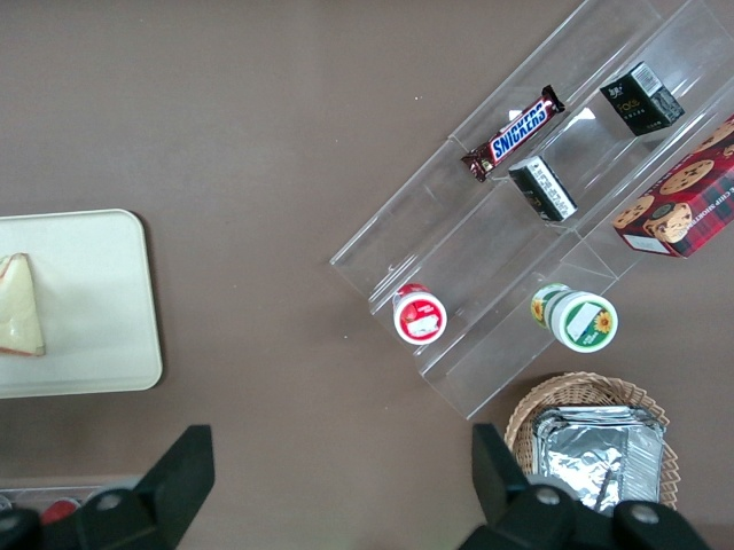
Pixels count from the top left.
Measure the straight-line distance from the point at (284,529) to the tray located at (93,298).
43.3 cm
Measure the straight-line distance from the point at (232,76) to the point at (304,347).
37.4 cm
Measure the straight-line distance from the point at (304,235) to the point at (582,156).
38.0 cm
